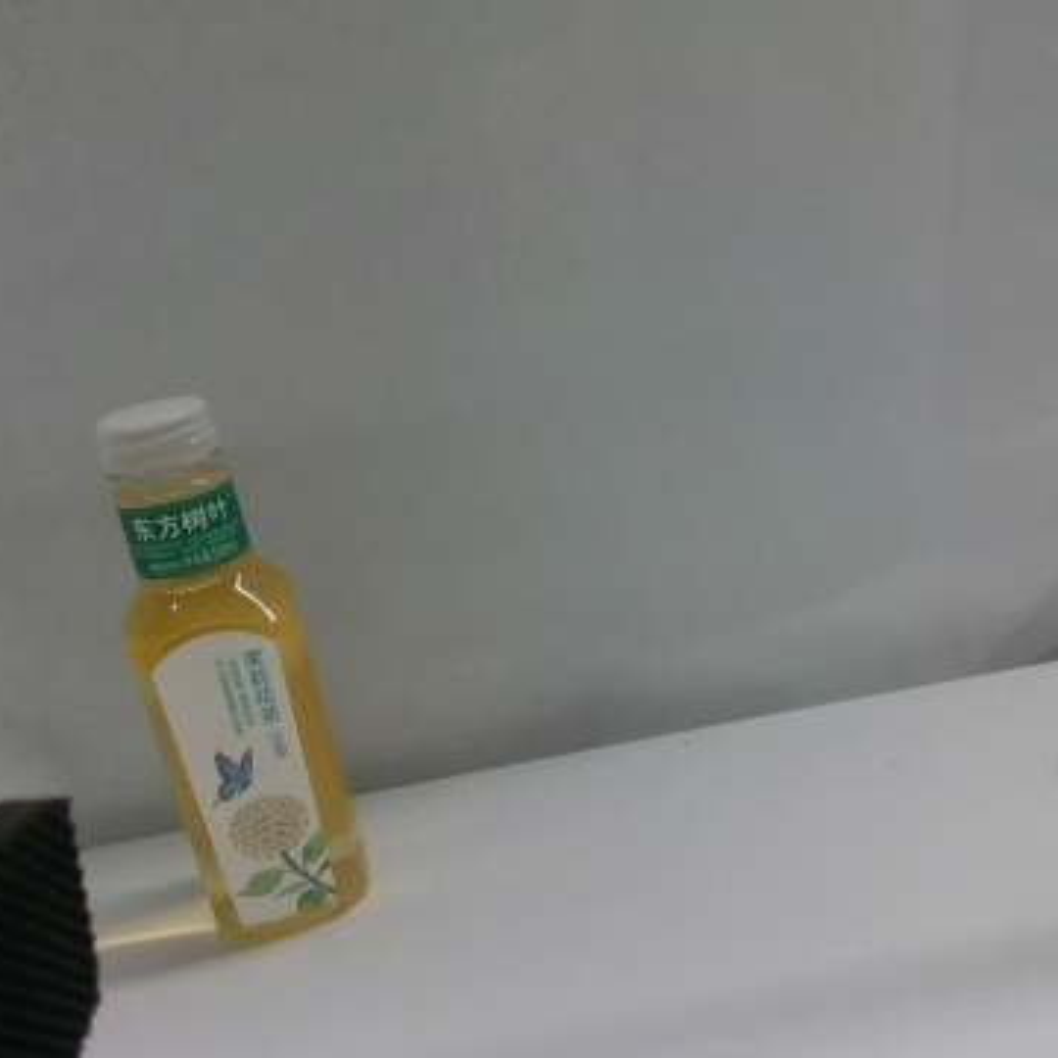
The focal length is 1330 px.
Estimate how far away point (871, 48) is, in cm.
55.6
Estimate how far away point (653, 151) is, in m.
0.559
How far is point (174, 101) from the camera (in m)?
0.536
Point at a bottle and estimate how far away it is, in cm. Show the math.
Pixel: (216, 630)
Edges: (142, 403), (304, 928)
Span in pixels = sqrt((304 - 142)^2 + (928 - 403)^2) = 549 px
Actual span ≈ 21.4 cm
Depth = focal length * actual span / span in pixels = 1330 * 21.4 / 549 = 51.8 cm
